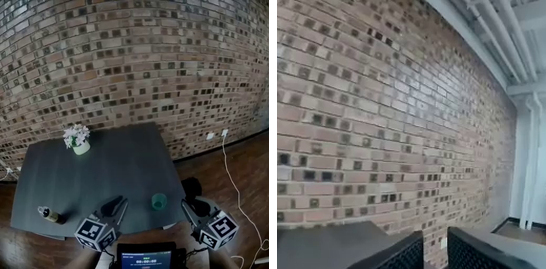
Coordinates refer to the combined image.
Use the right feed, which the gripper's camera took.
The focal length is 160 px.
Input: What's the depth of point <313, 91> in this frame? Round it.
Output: 65 cm
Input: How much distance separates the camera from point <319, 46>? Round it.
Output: 65 cm
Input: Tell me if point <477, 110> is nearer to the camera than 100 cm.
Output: no
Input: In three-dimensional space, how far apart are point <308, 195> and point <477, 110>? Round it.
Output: 160 cm
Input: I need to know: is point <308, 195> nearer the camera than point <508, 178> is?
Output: yes
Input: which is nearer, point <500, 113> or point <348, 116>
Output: point <348, 116>
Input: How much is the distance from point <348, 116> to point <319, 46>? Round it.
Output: 35 cm
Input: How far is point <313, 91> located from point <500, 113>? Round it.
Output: 225 cm
